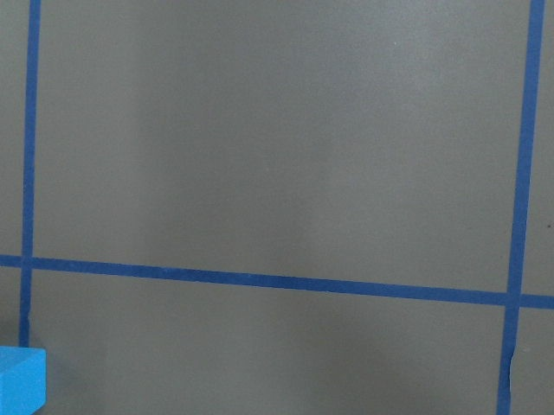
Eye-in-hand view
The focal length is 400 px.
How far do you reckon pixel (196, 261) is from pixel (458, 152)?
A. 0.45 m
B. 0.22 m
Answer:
B
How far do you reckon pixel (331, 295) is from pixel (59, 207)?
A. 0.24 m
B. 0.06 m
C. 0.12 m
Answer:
A
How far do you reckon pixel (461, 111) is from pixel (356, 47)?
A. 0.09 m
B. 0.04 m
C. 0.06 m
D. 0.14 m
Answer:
A
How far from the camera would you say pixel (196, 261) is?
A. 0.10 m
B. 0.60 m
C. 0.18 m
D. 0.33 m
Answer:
D
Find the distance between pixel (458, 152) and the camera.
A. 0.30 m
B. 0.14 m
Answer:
A
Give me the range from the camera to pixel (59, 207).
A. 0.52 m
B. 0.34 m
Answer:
B
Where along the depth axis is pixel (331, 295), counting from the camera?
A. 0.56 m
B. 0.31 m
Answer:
B
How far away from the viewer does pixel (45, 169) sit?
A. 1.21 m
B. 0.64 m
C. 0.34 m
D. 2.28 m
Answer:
C
